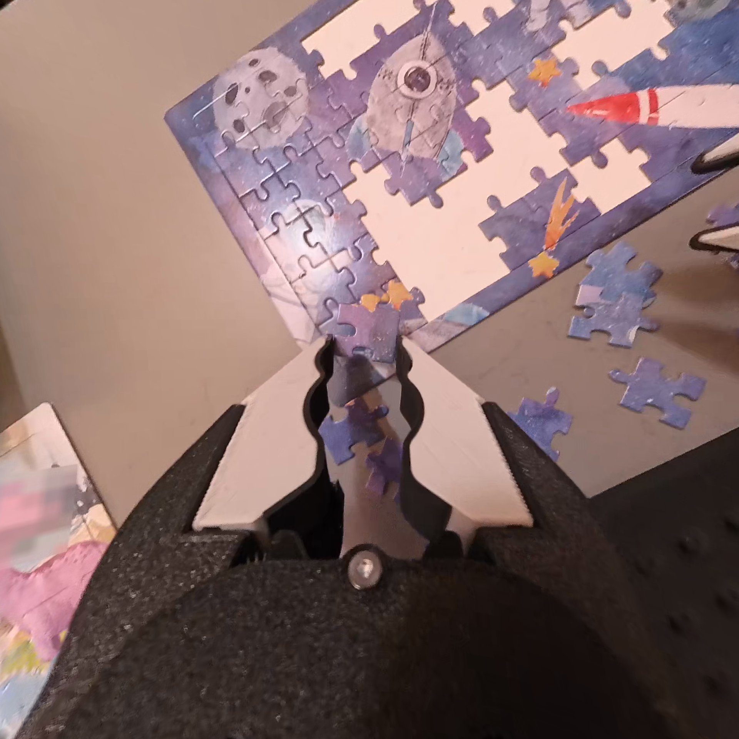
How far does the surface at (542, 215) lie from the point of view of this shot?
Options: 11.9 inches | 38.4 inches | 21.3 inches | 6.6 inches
6.6 inches

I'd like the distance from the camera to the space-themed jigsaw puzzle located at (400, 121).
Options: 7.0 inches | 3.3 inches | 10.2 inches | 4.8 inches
7.0 inches

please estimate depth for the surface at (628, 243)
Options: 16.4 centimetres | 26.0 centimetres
16.4 centimetres

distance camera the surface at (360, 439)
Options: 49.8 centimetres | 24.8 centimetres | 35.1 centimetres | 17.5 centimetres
17.5 centimetres

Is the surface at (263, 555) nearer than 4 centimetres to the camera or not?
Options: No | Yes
No

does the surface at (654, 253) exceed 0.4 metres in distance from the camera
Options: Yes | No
No

